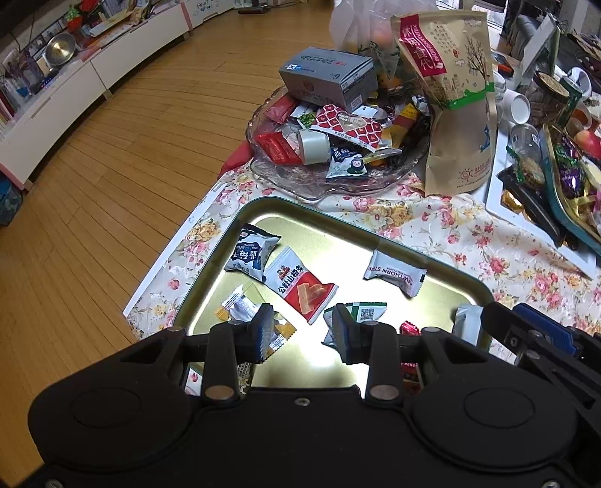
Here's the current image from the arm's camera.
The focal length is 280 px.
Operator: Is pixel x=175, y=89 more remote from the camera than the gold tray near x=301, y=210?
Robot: Yes.
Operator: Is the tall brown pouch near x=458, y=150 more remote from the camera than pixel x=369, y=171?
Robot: No.
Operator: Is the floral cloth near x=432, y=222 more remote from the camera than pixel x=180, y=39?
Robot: No.
